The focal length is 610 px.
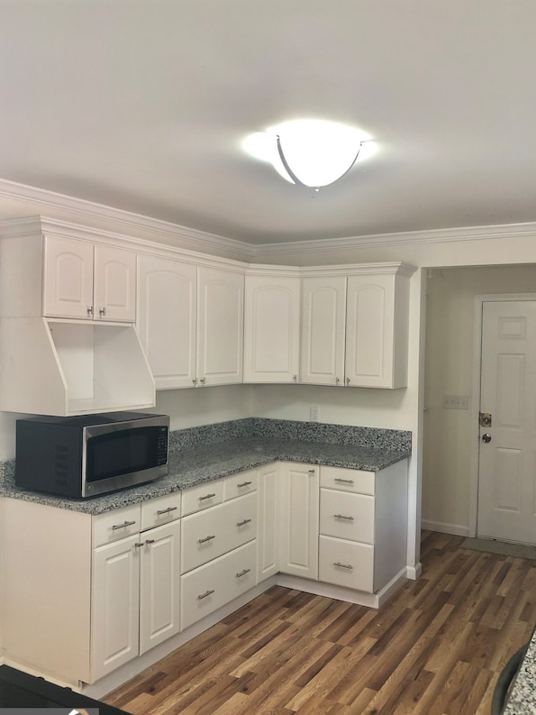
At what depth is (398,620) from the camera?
3.67 metres

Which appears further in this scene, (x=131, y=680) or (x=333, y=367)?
(x=333, y=367)

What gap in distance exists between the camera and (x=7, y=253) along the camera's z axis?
297 cm

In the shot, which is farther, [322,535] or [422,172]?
[322,535]

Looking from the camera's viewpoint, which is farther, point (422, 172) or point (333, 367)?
point (333, 367)

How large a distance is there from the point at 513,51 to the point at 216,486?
8.69 feet

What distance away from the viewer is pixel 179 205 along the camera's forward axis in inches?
138

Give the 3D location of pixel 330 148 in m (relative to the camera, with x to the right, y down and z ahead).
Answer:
(0.23, -0.78, 2.28)

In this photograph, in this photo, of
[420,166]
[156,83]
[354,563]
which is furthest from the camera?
[354,563]

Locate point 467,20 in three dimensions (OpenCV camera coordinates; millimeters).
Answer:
(478, -808, 1458)

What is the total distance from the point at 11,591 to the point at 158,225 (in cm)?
231

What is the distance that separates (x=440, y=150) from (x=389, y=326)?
1.77m

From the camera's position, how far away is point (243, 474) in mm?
3781

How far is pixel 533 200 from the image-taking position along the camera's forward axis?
3.25m

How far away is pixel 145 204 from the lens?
349 centimetres

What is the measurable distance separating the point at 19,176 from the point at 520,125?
2223 mm

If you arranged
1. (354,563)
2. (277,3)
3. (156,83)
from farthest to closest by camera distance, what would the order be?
1. (354,563)
2. (156,83)
3. (277,3)

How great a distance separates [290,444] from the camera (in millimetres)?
4607

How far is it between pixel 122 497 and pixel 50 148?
5.22ft

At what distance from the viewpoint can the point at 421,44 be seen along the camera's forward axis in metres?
1.58

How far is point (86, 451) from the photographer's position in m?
2.81

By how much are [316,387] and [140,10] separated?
351 centimetres

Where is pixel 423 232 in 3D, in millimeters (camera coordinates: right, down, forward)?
(1079, -866, 4199)
